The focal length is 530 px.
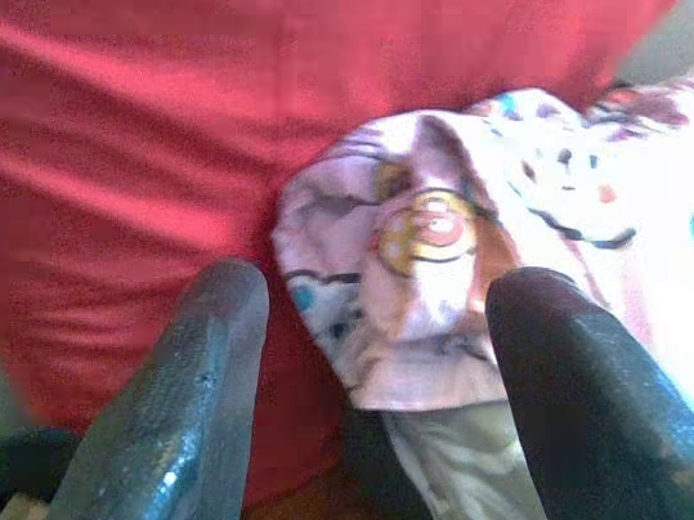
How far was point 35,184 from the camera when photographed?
0.337 metres

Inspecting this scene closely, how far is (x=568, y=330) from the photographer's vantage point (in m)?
0.074

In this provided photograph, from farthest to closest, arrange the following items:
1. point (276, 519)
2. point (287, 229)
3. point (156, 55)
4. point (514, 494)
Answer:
1. point (276, 519)
2. point (287, 229)
3. point (514, 494)
4. point (156, 55)

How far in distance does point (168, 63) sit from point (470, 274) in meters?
0.266

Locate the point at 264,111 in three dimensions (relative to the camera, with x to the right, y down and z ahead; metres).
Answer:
(-0.065, -0.118, 0.411)

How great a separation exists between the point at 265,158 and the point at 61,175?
171mm

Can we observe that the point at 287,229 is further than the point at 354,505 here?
No

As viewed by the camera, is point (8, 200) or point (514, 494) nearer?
point (8, 200)

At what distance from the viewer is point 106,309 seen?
0.462 m

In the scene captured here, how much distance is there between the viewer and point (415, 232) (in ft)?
1.396

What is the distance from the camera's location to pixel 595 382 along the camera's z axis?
65mm

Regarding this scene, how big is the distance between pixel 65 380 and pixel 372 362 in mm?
306

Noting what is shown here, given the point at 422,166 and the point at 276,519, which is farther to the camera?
the point at 276,519

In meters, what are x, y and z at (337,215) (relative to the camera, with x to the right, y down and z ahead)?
(-0.008, -0.043, 0.510)

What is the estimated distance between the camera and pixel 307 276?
1.609ft

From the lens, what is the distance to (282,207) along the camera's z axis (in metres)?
0.520

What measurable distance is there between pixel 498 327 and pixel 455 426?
38.1 centimetres

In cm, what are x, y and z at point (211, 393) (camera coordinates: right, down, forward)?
(-1.6, 1.6, 6.3)

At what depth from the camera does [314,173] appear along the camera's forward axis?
51.0 centimetres

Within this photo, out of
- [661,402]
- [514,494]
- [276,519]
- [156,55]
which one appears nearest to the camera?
[661,402]

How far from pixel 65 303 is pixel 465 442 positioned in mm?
366

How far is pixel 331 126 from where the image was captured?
49.2 centimetres

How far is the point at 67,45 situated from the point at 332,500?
28.50 inches
